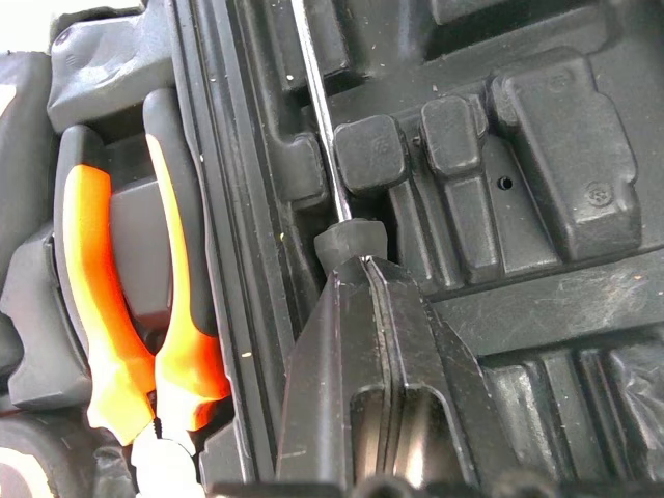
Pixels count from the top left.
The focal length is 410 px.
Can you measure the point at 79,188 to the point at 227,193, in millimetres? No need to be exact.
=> ~55mm
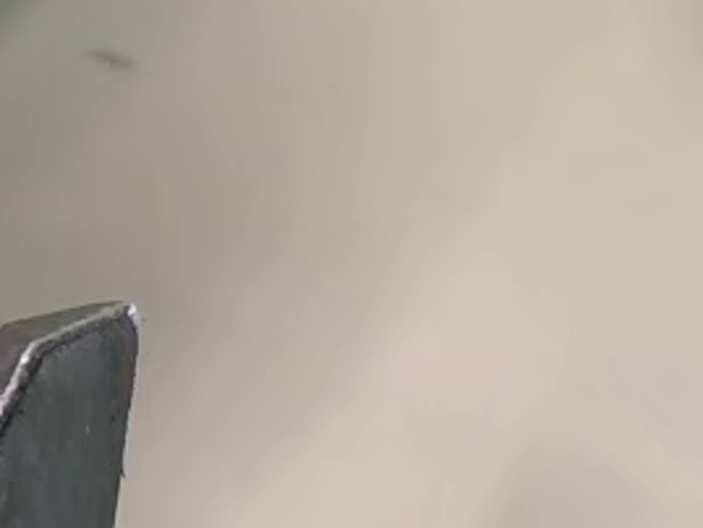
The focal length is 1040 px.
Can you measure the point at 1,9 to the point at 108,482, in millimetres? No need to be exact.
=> ~200mm
